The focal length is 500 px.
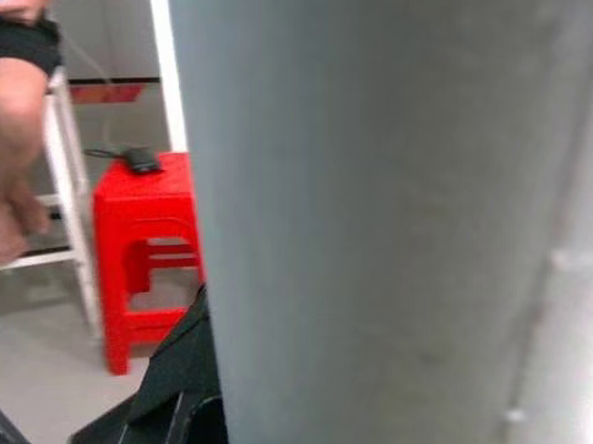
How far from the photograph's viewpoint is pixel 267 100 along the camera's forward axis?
0.148ft

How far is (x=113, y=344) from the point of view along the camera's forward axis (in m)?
1.14

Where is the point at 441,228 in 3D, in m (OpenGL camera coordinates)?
(0.013, -0.001, -0.045)

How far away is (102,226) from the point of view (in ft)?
3.35

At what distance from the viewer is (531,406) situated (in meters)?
0.05

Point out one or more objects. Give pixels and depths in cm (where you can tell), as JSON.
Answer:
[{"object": "leg", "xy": [390, 187], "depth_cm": 4.5}, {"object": "red stool", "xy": [143, 247]}]

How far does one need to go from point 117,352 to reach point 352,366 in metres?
1.20

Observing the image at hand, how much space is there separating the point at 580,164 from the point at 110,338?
3.976 feet

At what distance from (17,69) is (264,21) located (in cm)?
115.5

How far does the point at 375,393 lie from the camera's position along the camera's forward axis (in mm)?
54

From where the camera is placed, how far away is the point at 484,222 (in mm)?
44

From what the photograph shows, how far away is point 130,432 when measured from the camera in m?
0.06

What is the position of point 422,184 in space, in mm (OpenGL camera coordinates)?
(11, 3, -44)

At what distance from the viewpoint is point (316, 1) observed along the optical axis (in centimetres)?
4.0
